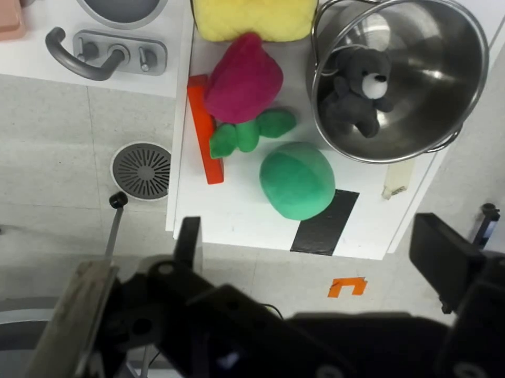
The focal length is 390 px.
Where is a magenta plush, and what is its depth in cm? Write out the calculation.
Pixel: (245, 82)
Edge pixels: (219, 120), (265, 52)
Span in the image = √((265 - 219)² + (120 - 52)²) = 82 px
Actual span ≈ 5.7 cm
Depth = focal length × actual span / span in the image = 390 × 5.7 / 82 = 27.1 cm
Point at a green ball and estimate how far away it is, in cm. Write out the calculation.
Pixel: (296, 171)
Edge pixels: (276, 148), (319, 212)
Span in the image = √((319 - 276)² + (212 - 148)²) = 77 px
Actual span ≈ 6.6 cm
Depth = focal length × actual span / span in the image = 390 × 6.6 / 77 = 33.4 cm
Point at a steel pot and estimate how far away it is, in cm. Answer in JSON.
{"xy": [427, 32], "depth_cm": 29.0}
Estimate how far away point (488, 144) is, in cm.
137.5
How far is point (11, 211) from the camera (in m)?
1.409
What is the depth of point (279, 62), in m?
0.308
